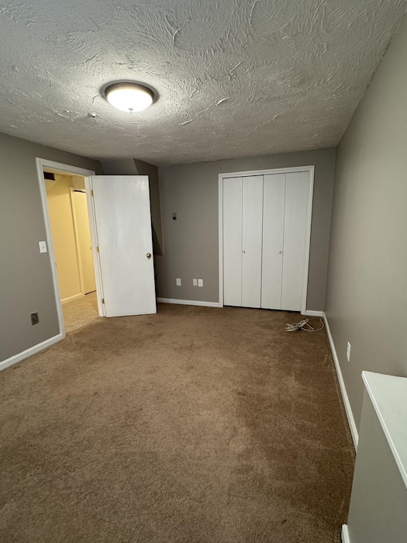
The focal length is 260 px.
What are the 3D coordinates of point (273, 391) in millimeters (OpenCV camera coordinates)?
(565, 979, 2082)

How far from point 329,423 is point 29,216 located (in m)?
3.28

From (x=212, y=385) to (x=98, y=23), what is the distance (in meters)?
2.33

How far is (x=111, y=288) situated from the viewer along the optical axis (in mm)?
3788

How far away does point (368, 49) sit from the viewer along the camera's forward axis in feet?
4.42

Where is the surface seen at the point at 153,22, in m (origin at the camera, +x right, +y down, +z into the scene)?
(-0.22, -1.05, 1.14)

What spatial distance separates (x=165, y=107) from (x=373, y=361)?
2.13 metres

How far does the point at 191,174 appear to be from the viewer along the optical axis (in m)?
3.97

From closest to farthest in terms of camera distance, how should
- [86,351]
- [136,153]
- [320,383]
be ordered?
[320,383] < [86,351] < [136,153]

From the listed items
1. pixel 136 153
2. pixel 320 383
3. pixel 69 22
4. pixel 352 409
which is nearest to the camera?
pixel 69 22

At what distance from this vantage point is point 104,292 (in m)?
3.79

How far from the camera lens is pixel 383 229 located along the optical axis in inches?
50.6

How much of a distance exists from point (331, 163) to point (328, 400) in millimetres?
2758

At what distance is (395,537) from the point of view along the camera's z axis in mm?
639

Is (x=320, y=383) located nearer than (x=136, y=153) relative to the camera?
Yes

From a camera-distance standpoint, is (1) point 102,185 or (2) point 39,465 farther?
(1) point 102,185

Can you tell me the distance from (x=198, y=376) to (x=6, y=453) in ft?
4.61

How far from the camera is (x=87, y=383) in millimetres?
2227

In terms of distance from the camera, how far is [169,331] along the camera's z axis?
10.8 ft

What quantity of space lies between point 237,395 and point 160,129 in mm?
2411

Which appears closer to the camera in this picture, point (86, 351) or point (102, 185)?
point (86, 351)

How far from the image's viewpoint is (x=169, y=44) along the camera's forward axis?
1.28 meters

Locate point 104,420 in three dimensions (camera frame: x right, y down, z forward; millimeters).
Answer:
(-708, 1067, 1791)
